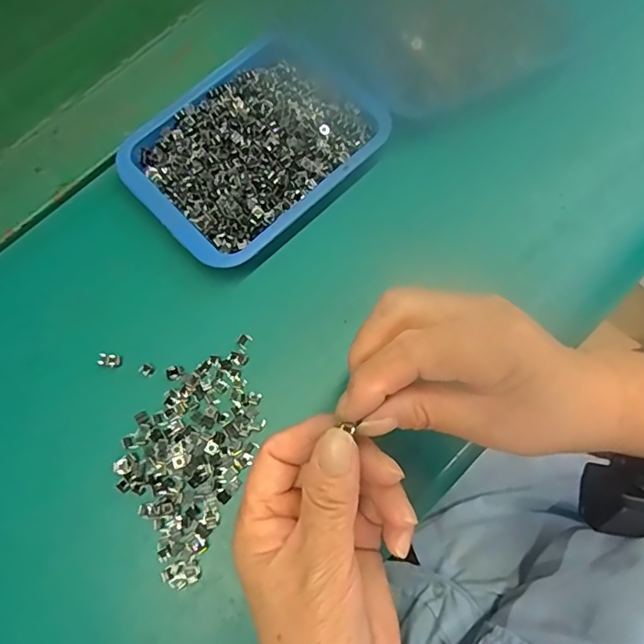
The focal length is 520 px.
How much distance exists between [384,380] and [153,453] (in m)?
0.16

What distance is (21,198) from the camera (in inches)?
13.47

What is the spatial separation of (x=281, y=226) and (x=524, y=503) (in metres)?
0.29

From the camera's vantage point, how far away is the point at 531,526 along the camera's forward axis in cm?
39.2

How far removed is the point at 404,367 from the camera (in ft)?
0.66

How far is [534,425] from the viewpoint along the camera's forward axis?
0.22m

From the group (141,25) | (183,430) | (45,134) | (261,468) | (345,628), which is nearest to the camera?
(345,628)

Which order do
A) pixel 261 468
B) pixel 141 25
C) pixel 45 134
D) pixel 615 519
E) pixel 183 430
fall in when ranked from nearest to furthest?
1. pixel 261 468
2. pixel 615 519
3. pixel 183 430
4. pixel 45 134
5. pixel 141 25

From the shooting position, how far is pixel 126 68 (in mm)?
378

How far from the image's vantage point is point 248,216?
31.8cm

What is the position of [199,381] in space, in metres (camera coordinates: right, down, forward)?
(-0.073, 0.035, 0.309)

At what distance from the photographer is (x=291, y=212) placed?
32.3 cm

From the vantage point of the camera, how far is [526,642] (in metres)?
0.26

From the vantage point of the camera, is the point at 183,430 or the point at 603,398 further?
the point at 183,430

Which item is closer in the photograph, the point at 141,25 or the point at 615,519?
the point at 615,519

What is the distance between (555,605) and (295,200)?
270 millimetres

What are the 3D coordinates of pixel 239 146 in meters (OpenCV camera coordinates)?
(-0.051, -0.109, 0.323)

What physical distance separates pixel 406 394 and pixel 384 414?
0.01m

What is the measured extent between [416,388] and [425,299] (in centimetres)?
3.7

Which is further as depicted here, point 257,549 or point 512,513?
point 512,513

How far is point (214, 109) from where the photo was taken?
33.9cm

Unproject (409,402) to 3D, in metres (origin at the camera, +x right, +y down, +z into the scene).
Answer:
(0.037, 0.034, 0.216)

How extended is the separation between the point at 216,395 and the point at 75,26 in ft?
1.00
